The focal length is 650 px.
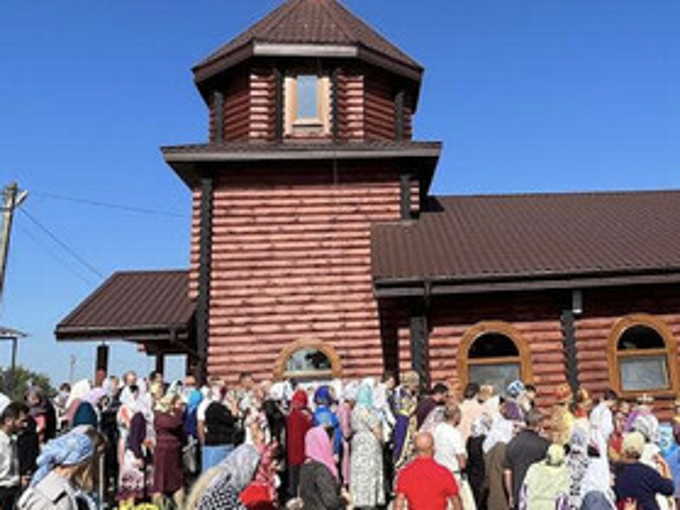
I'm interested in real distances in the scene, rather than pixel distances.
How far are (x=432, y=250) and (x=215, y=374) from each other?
5.10 m

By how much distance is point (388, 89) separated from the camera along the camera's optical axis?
16.7m

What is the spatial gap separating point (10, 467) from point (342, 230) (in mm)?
8649

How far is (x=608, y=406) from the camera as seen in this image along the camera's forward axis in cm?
833

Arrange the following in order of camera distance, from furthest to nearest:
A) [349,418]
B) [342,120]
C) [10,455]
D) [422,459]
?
[342,120], [349,418], [10,455], [422,459]

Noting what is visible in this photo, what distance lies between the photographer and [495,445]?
7.20m

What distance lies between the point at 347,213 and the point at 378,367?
3.53 meters

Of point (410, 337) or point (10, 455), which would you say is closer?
point (10, 455)

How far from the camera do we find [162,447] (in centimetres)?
956

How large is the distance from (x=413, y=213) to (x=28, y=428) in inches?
366

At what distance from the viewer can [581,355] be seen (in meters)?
13.0

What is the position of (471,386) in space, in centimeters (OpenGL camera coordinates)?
(249, -242, -1173)

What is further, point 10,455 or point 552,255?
point 552,255

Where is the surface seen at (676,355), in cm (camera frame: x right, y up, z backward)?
(726, -216, -1284)

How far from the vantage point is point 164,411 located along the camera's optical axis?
31.2 ft

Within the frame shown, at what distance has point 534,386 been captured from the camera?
41.5ft

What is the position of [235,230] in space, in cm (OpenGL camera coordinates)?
(-205, 53, -1494)

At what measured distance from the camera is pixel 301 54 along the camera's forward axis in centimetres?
1594

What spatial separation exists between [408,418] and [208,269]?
21.6ft

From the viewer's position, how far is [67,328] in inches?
631

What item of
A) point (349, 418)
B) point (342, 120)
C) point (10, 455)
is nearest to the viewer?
point (10, 455)

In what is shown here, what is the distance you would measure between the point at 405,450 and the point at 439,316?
4.88m

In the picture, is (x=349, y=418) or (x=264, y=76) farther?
(x=264, y=76)
